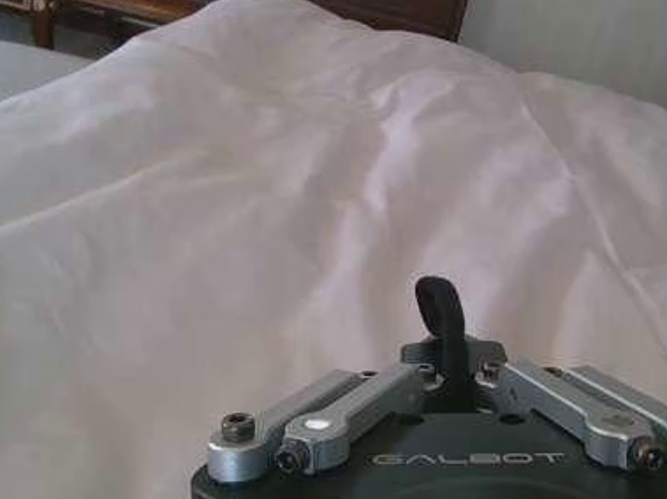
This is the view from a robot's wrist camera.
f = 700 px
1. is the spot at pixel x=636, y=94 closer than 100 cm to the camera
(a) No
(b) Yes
a
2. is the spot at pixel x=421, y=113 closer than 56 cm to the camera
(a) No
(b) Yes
a
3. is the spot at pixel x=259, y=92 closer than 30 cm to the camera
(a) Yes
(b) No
b
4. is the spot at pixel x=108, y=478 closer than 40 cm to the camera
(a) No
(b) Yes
b
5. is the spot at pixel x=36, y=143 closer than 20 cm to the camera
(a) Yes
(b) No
b
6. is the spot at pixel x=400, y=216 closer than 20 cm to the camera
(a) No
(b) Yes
a
